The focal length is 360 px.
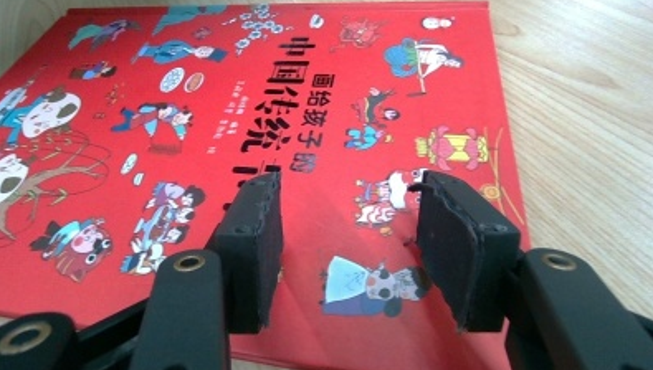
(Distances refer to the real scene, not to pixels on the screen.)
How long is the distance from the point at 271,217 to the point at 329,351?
0.042 m

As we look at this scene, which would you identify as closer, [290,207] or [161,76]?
[290,207]

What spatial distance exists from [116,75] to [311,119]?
106 mm

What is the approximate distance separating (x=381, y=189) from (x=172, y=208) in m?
0.073

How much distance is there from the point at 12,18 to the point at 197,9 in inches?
6.00

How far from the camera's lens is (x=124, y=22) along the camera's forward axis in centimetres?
20.3

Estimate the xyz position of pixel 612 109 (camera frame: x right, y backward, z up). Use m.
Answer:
(0.117, -0.147, 0.031)

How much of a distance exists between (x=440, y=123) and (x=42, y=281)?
0.148 meters

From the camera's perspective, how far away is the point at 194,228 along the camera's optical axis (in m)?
0.120

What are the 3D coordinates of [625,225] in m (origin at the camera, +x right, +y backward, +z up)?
(0.098, -0.119, -0.013)

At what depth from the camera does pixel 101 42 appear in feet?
0.633

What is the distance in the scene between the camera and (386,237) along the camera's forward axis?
112mm

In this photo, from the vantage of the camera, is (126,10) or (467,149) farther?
(126,10)

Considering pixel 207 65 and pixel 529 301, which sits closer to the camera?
pixel 529 301

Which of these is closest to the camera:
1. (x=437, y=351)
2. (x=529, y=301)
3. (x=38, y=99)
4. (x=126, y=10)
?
(x=529, y=301)

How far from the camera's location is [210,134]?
144 millimetres

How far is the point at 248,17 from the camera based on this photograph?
19.2cm

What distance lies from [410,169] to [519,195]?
0.035 metres

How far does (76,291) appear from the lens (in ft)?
0.368

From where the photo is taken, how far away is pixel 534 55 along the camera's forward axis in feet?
0.556

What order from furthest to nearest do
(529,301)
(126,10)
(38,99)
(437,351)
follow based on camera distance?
(126,10)
(38,99)
(437,351)
(529,301)

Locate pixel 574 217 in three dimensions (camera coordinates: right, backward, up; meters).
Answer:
(0.084, -0.122, -0.011)

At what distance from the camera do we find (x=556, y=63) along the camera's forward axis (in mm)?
165
